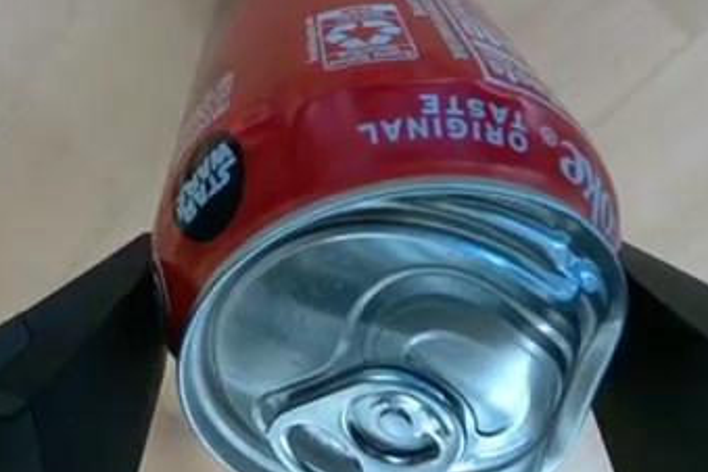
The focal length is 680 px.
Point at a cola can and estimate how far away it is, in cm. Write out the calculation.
Pixel: (393, 299)
Opposite edges: (159, 208), (617, 208)
Size in the image = 617 - 159 = 458 px
Actual size ≈ 5.3 cm
Depth = focal length · actual size / size in the image = 680 · 5.3 / 458 = 7.9 cm
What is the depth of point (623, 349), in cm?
7.9
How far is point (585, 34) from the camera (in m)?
0.195
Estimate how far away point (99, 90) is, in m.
0.192
